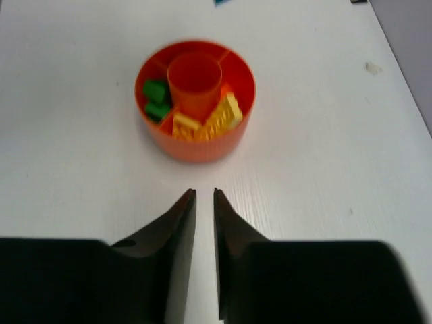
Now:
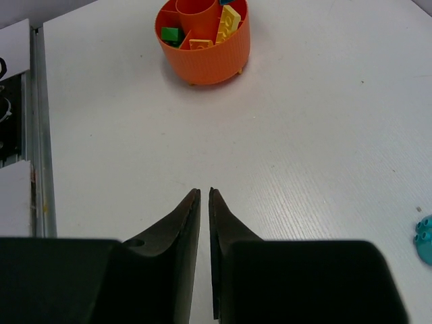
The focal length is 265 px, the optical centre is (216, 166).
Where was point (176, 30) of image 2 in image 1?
[162, 90]
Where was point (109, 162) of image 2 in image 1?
[38, 222]
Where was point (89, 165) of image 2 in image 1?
[12, 217]
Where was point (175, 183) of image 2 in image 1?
hidden
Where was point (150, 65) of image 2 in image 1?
[124, 100]
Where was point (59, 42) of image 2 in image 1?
[15, 19]
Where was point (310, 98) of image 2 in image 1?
[291, 213]
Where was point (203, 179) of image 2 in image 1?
hidden
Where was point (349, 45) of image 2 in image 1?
[350, 159]
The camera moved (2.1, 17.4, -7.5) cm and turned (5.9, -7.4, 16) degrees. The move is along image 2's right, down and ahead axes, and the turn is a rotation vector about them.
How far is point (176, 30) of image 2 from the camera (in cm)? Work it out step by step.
Match in image 1: (162, 90)
Lens distortion: small
With the camera's turn undone = (162, 90) rotated by (-5.9, 7.4, -16) degrees = (183, 132)
Shift in y = 132 - 30 = 102 px
Pixels from centre = 132 - 166 = -34 px
Depth = (focal length * move down - pixels from centre * move ahead) / shift = (265 * 17.4 - (-34) * (-7.5)) / 102 = (4611 - 255) / 102 = 4356 / 102 = 42.7 cm
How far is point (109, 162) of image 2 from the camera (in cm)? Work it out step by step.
Match in image 1: (38, 222)
Lens distortion: small
With the camera's turn undone = (38, 222) rotated by (-5.9, 7.4, -16) degrees = (103, 287)
Shift in y = 287 - 162 = 125 px
Pixels from centre = 287 - 166 = 121 px
Depth = (focal length * move down - pixels from centre * move ahead) / shift = (265 * 17.4 - 121 * (-7.5)) / 125 = (4611 - (-907.5)) / 125 = 5518.5 / 125 = 44.1 cm
